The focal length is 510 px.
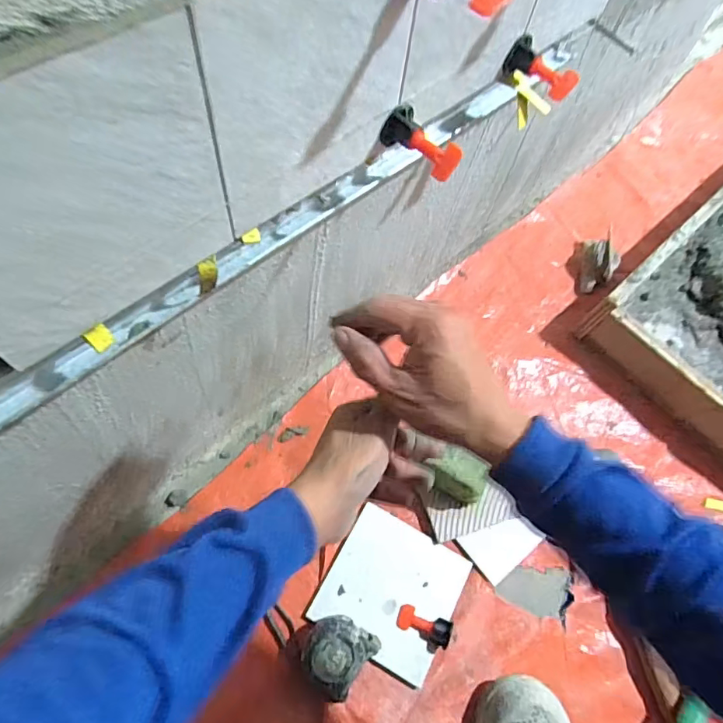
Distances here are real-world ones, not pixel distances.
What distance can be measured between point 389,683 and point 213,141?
0.57 meters

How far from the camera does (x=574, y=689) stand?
1.953ft

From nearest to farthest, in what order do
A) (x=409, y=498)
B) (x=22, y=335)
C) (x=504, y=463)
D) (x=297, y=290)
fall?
(x=22, y=335)
(x=504, y=463)
(x=297, y=290)
(x=409, y=498)

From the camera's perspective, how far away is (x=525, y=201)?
86.8 centimetres

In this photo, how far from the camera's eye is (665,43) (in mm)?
800

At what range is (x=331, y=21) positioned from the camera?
269 mm

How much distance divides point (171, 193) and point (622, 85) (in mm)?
807

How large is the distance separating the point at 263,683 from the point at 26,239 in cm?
52.6

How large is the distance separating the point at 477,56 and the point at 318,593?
1.861 ft

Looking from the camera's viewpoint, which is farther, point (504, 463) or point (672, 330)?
point (672, 330)

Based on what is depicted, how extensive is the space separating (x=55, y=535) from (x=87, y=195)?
1.396 feet

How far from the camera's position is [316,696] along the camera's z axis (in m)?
0.56

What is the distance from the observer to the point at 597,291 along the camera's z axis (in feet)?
2.67

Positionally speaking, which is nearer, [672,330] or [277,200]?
[277,200]

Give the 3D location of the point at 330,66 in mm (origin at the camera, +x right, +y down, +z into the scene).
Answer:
(-17, -168, 291)

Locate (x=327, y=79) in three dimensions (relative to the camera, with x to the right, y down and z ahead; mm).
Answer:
(-20, -164, 298)

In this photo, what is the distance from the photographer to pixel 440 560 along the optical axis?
0.63 metres

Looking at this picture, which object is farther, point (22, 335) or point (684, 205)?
point (684, 205)

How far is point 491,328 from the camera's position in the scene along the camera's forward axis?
78.8cm

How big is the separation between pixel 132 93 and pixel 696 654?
40.2 centimetres

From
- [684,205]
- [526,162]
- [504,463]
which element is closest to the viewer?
[504,463]

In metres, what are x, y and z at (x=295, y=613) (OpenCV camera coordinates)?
(-0.077, 0.291, 0.591)

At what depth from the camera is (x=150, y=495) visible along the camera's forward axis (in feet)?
2.01
